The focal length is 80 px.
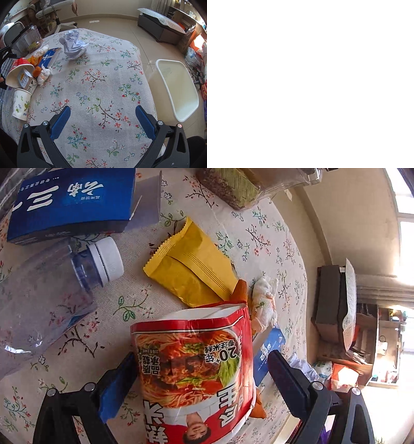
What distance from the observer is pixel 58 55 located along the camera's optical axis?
24.0 cm

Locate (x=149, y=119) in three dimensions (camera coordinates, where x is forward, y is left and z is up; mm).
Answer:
(71, -51, -39)

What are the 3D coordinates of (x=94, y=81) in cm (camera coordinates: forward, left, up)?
(17.6, 2.0, 0.7)

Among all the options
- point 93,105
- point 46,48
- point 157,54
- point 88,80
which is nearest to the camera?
point 93,105

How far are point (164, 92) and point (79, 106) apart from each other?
0.745 ft

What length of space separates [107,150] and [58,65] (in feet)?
0.85

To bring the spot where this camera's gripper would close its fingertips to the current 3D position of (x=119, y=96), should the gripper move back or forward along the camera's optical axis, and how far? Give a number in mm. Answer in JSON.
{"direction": "forward", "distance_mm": 29}

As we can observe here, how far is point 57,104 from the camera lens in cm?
15.8

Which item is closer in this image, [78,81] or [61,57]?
[78,81]

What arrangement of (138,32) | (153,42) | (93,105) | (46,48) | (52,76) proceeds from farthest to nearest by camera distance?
(138,32) → (153,42) → (46,48) → (52,76) → (93,105)

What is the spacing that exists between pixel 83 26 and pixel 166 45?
1.25m

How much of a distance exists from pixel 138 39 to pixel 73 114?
96.5 cm

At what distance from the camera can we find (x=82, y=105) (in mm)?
153

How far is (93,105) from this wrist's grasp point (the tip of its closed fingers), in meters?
0.03

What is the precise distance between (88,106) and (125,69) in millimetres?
118

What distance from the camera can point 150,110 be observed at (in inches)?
5.43

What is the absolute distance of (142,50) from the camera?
646 mm

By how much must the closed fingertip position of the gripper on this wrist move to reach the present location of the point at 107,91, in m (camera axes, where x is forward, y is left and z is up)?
(0.036, -0.008, 0.022)

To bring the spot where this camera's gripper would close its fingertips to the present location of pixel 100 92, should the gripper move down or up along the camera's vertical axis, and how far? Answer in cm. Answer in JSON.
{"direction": "up", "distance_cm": 2.1}

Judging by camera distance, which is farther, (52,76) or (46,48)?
(46,48)

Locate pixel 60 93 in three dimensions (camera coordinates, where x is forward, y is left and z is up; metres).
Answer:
(0.170, 0.104, -0.022)

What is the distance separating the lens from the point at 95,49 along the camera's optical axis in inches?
9.28

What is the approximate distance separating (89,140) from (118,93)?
110 mm

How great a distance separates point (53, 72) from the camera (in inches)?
8.05

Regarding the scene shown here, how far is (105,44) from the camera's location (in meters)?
0.25

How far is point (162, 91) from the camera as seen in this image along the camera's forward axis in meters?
0.19

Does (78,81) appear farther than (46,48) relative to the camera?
No
